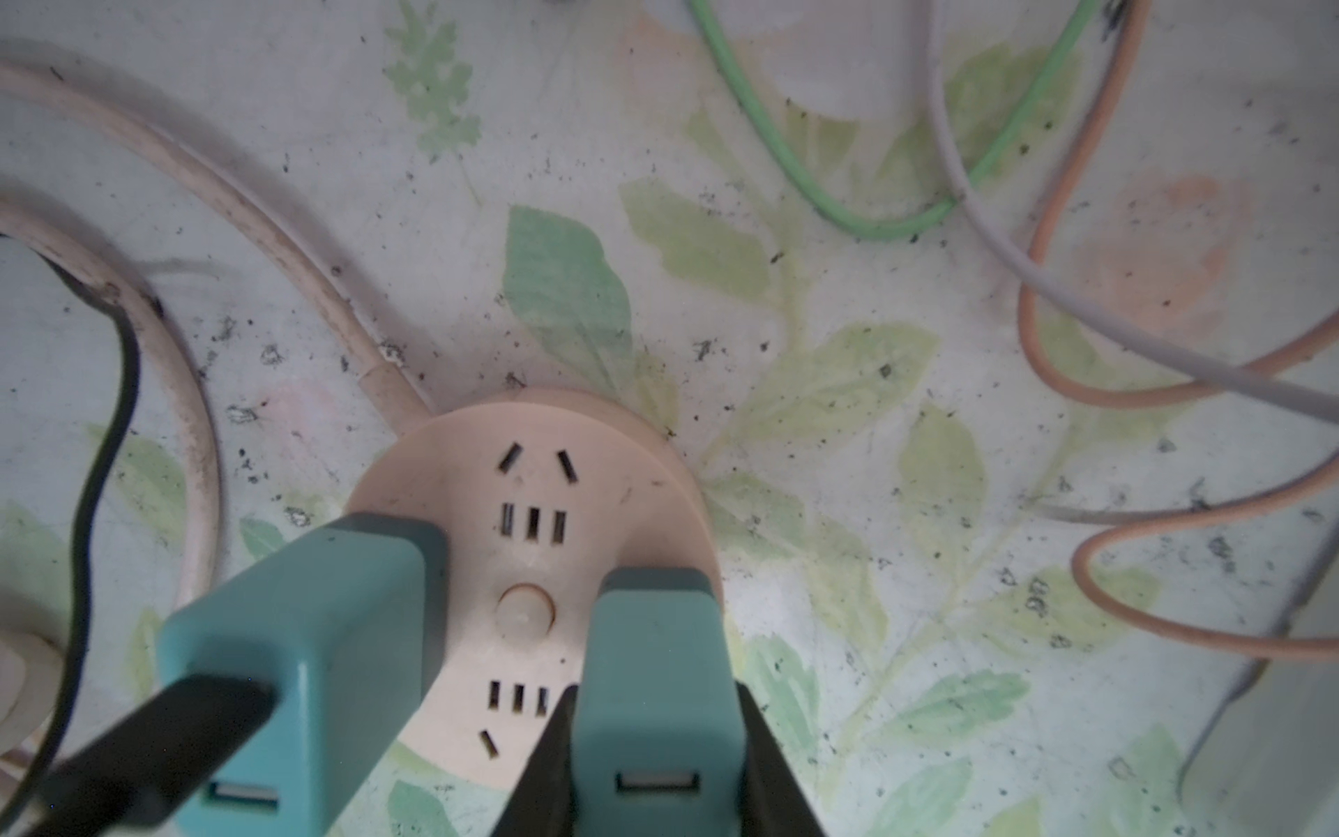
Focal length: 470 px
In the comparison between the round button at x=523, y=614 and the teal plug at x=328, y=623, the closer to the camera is the teal plug.
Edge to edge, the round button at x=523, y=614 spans 14 millimetres.
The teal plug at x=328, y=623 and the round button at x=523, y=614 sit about 43 millimetres from each other.
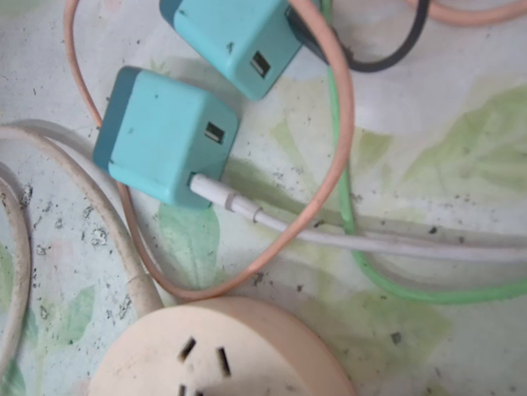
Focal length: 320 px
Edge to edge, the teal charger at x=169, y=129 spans 50 millimetres.
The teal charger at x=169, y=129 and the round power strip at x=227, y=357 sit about 75 millimetres from each other.
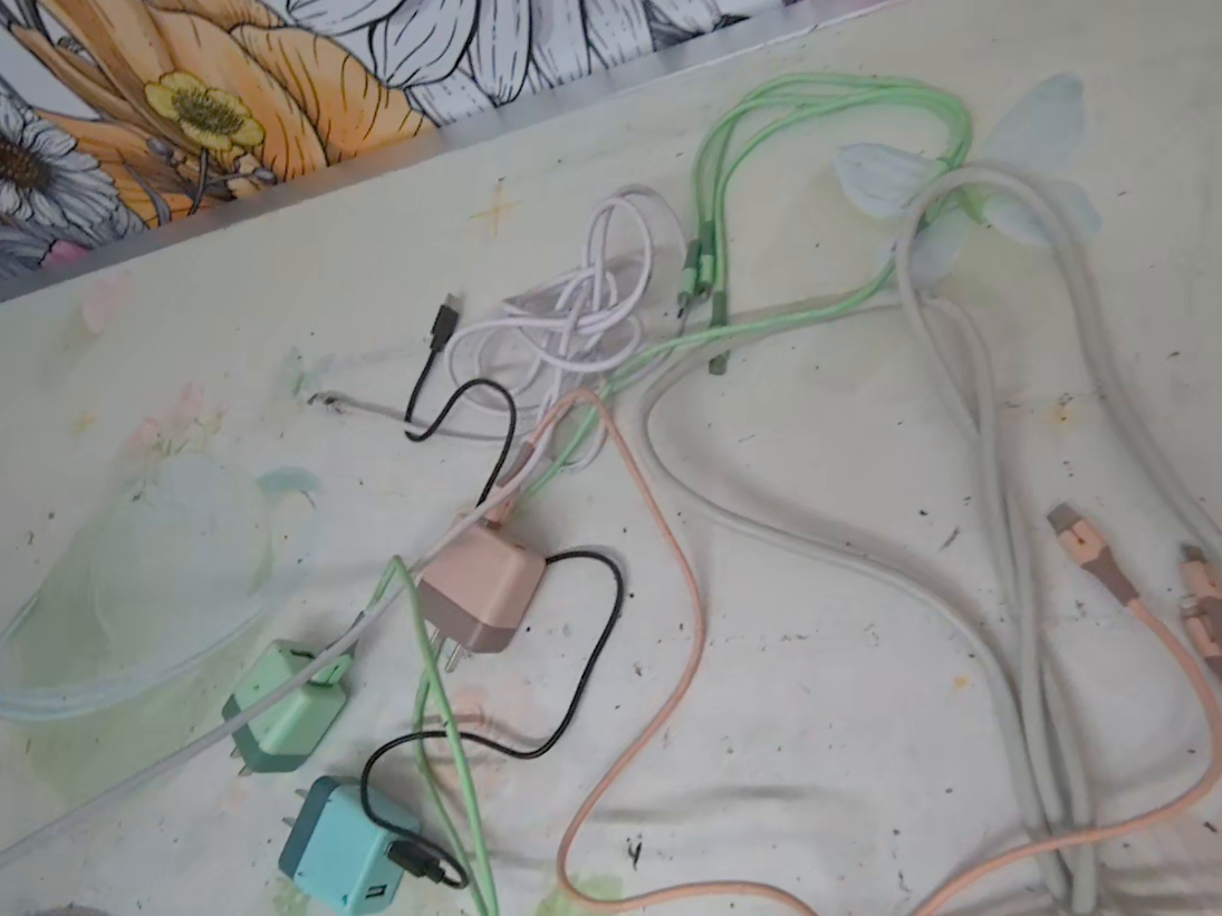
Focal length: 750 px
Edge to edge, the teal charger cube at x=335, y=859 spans 50 millimetres.
